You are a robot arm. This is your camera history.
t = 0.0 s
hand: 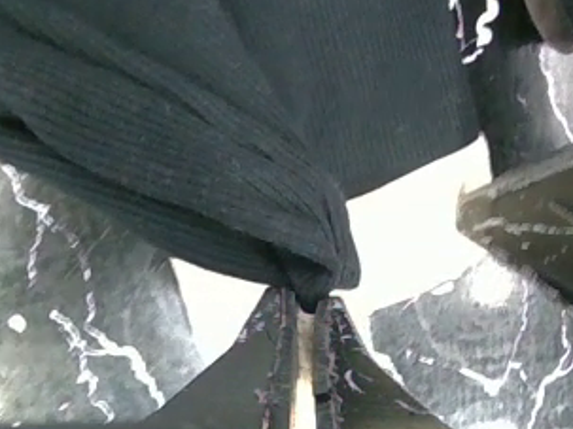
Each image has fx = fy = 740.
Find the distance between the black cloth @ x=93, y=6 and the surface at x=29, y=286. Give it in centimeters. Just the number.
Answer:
7.4
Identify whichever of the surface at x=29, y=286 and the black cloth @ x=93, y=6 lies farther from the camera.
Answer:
surface at x=29, y=286
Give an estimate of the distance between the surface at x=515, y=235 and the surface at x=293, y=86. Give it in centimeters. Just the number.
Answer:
6.8
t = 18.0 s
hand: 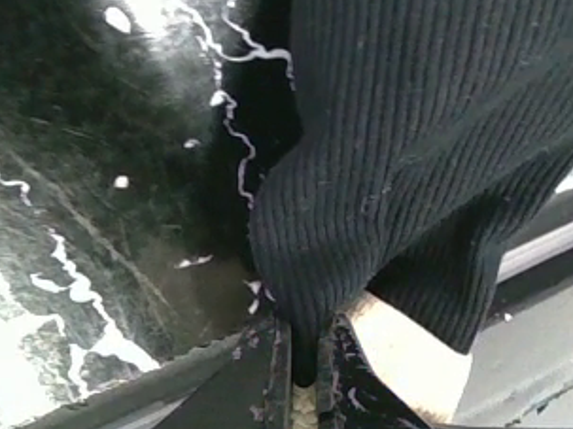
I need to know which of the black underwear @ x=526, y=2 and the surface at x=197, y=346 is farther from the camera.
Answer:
surface at x=197, y=346
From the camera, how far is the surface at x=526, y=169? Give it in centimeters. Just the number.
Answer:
14.5
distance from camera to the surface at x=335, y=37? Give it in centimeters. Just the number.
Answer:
12.1
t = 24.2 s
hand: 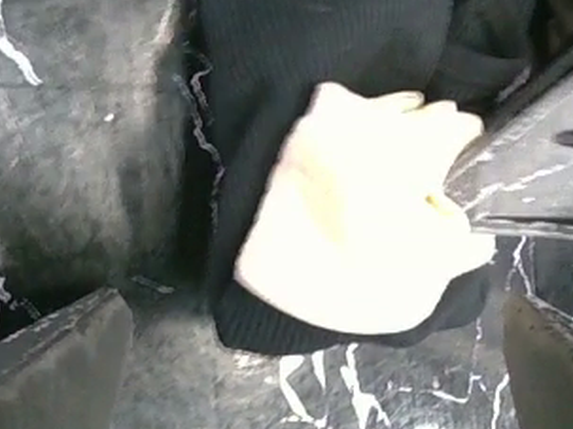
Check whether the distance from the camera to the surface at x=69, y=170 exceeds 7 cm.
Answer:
Yes.
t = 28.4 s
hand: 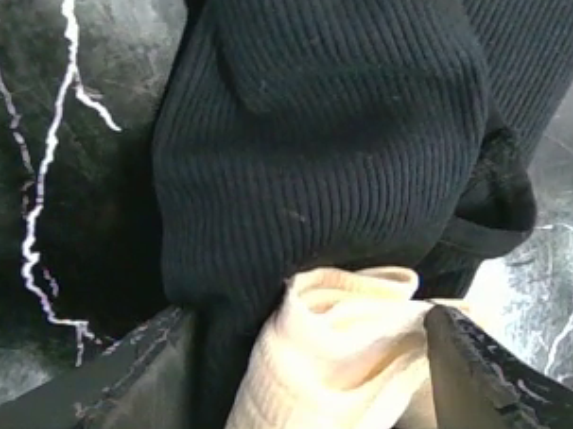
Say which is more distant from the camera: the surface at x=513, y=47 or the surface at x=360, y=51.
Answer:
surface at x=513, y=47
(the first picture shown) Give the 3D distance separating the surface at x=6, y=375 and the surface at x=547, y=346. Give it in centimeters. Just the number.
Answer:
16.6
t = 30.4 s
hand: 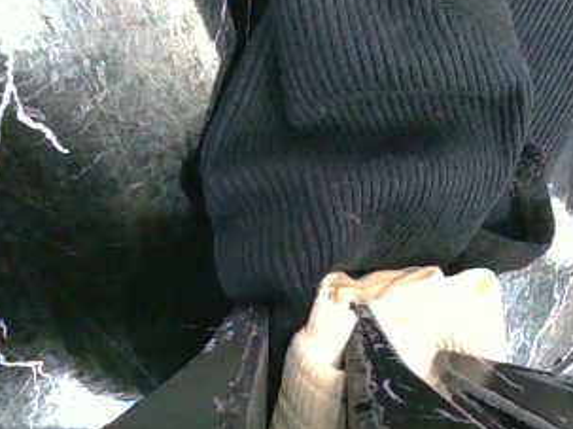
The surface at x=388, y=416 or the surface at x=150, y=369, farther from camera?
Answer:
surface at x=150, y=369
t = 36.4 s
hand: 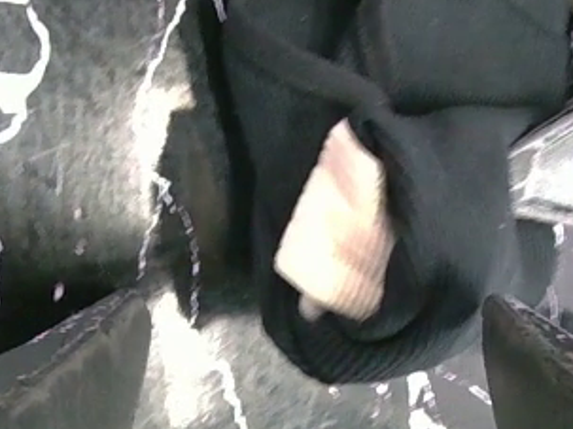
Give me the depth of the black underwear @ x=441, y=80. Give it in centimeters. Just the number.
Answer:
18.7
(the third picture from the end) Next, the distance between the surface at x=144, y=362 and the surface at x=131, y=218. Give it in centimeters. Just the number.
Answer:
3.8
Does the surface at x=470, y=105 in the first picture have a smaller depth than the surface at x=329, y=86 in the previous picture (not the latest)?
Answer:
No.
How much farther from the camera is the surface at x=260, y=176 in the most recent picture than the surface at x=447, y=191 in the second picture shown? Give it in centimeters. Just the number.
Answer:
2.9
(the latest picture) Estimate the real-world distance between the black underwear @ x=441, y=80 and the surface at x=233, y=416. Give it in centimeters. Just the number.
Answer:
9.8
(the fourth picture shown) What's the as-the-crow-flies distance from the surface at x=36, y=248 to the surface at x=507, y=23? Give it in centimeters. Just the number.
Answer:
10.1
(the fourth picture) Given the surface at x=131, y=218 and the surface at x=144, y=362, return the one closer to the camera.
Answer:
surface at x=144, y=362
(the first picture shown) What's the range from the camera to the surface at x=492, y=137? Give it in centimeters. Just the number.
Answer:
21.4
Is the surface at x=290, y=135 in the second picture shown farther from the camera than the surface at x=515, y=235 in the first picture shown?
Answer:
No.
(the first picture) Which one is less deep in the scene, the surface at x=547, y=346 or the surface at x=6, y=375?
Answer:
surface at x=6, y=375
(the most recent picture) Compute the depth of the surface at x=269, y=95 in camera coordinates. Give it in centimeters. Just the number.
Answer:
16.0
